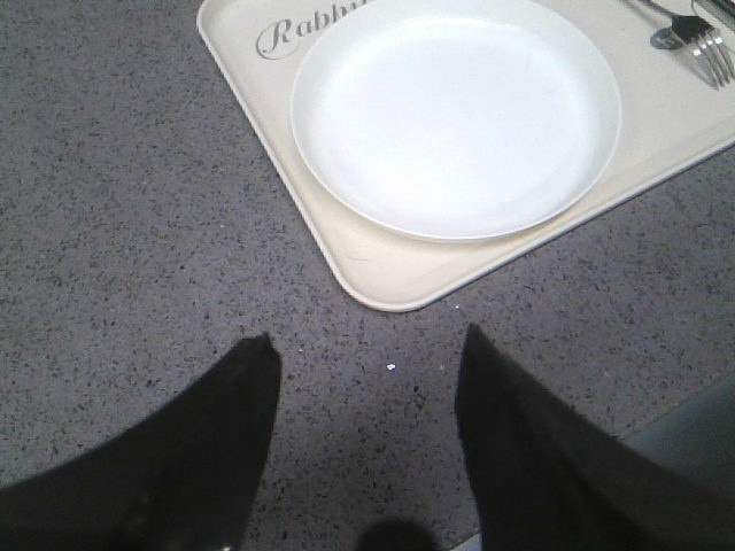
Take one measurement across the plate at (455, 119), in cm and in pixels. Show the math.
Physical size ~ 18.3 cm
Edge pixels: (291, 120), (620, 120)
Apparent size = 620 - 291 = 329 px
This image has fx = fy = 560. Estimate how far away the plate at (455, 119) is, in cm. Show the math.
Distance from the camera = focal length * physical size / apparent size = 560 * 18.3 / 329 = 31.1 cm
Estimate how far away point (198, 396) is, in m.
0.091
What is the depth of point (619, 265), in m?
0.288
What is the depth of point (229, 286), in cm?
29.6
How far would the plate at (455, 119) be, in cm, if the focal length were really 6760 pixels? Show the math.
Distance from the camera = focal length * physical size / apparent size = 6760 * 18.3 / 329 = 376.0 cm
